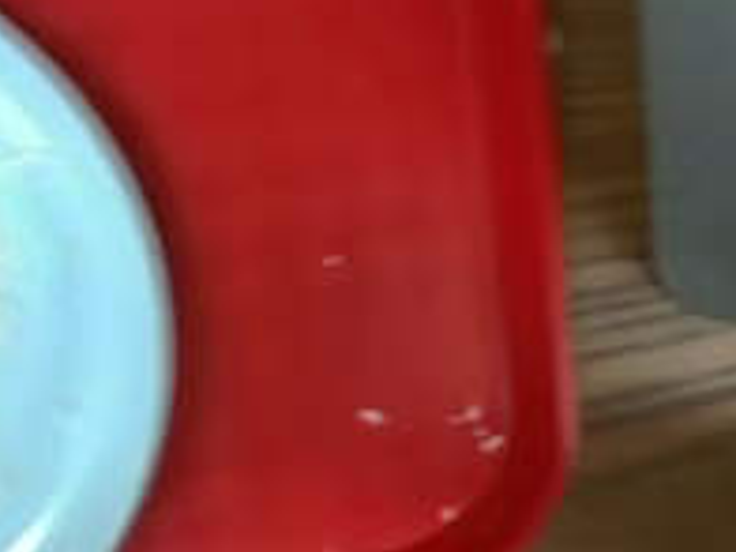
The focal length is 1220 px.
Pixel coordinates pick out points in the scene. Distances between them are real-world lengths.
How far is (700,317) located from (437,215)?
96mm

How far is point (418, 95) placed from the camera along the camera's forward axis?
1.052 feet

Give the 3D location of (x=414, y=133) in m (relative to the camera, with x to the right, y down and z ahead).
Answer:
(0.013, -0.037, 0.322)

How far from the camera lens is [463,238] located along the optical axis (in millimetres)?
333

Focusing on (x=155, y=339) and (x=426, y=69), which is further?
(x=426, y=69)

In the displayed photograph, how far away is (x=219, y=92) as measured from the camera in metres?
0.303

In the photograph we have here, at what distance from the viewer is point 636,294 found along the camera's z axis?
1.177ft

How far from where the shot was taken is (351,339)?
0.327m

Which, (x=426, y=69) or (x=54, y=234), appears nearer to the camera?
(x=54, y=234)

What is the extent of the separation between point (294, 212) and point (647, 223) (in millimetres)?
108

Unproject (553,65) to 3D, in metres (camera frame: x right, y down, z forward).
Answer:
(0.051, -0.058, 0.333)

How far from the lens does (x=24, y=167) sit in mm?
286

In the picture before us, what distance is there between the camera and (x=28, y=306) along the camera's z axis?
0.292 metres

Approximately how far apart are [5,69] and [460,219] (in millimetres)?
119

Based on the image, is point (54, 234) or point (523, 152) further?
point (523, 152)

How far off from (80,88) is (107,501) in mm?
95

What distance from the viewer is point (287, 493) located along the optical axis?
0.329m

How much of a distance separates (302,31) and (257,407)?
9.6cm

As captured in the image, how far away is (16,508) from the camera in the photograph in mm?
301

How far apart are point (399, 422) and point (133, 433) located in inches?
2.97

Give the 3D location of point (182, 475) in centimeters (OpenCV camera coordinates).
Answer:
(-4.6, 5.1, 31.9)
